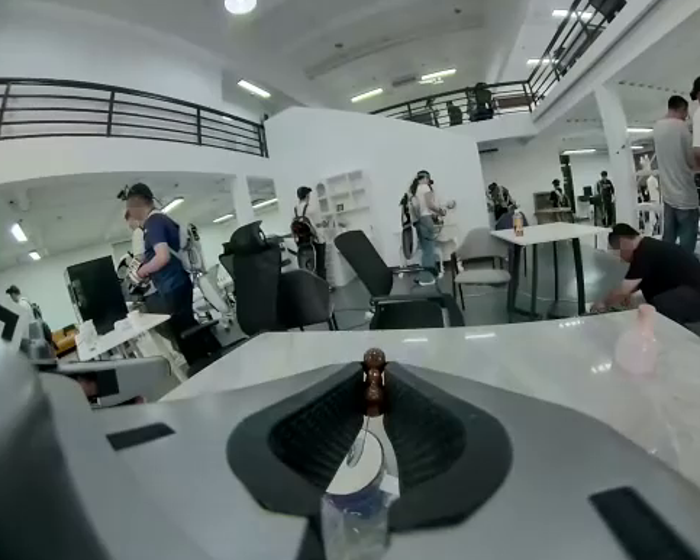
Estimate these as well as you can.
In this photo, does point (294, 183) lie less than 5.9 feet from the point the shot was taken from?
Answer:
no
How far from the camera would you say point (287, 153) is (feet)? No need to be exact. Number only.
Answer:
12
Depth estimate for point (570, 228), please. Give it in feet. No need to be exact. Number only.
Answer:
3
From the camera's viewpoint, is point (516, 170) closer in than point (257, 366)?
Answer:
no
